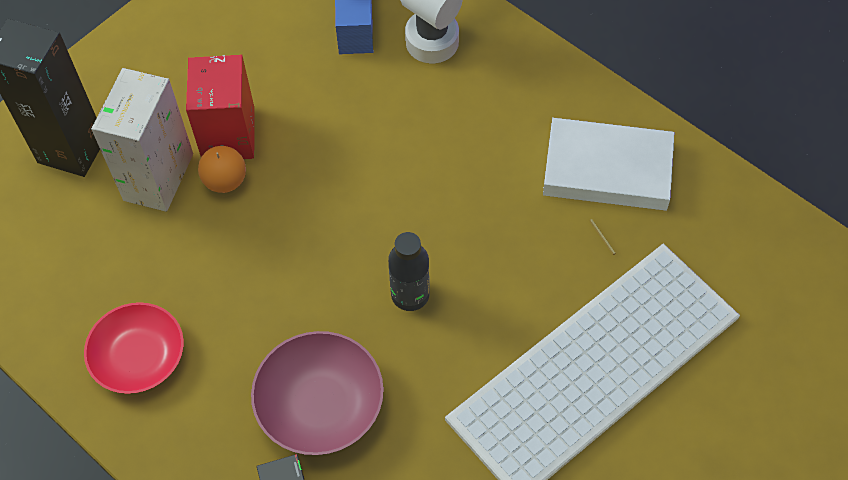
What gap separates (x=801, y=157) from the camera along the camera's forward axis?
7.588 ft

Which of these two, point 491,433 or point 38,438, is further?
point 38,438

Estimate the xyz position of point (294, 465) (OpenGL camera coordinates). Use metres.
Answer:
(-0.145, -0.252, -1.356)

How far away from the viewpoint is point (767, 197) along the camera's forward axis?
1.563 meters

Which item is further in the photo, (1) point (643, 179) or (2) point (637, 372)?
(1) point (643, 179)

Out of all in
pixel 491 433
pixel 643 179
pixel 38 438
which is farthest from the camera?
pixel 38 438

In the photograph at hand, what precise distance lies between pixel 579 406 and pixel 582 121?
394 millimetres

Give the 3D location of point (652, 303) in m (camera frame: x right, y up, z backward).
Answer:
(0.277, -0.077, -1.473)

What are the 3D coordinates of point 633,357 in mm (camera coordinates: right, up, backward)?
(249, -139, -1439)

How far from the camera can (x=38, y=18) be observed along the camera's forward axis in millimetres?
2501

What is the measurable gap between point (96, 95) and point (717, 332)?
88.0 centimetres

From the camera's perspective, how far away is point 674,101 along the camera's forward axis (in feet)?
7.807

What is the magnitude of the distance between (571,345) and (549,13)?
1.202 m

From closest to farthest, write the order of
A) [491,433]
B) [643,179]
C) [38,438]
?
[491,433] < [643,179] < [38,438]

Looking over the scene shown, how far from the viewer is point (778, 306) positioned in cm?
148.8

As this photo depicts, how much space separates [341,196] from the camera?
1.572m

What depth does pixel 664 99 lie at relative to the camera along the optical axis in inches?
93.79

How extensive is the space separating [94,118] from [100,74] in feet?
0.412

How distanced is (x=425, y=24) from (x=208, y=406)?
0.581 metres

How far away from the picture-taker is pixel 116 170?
150.3cm

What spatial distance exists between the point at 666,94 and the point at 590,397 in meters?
1.117

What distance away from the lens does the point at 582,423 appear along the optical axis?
4.591ft

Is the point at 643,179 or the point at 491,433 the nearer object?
the point at 491,433
